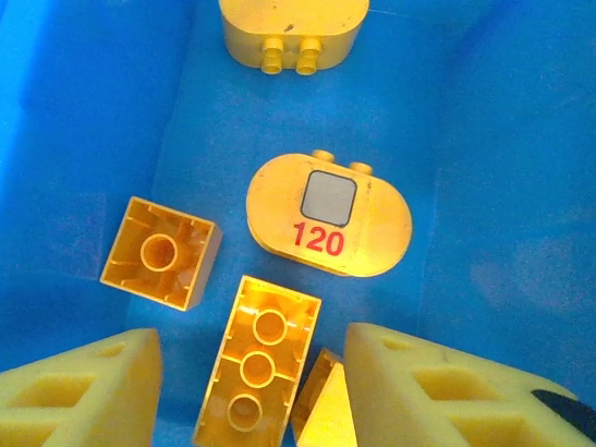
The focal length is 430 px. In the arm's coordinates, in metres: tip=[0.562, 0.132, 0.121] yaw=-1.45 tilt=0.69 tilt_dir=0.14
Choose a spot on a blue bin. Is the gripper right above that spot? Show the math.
Blue bin: at (40, 87)
Where the gripper would land: (256, 324)
Offset right in the picture ~ -0.046 m
Offset up in the picture ~ 0.057 m
Picture right, in the arm's axes = (cos(yaw), sin(yaw)) = (cos(-1.45), sin(-1.45)) = (0.121, -0.993)
Picture up, in the arm's axes = (-sin(yaw), cos(yaw)) = (0.993, 0.121)
Move = offset right * picture right + offset up * picture up = -0.046 * (0.121, -0.993) + 0.057 * (0.993, 0.121) = (0.051, 0.053) m
New position = tip + move = (0.562, 0.132) + (0.051, 0.053) = (0.613, 0.185) m
Length of the move = sqrt(0.051**2 + 0.053**2) = 0.074 m
Lined up (within 0.02 m)? 0.074 >= 0.02, so no
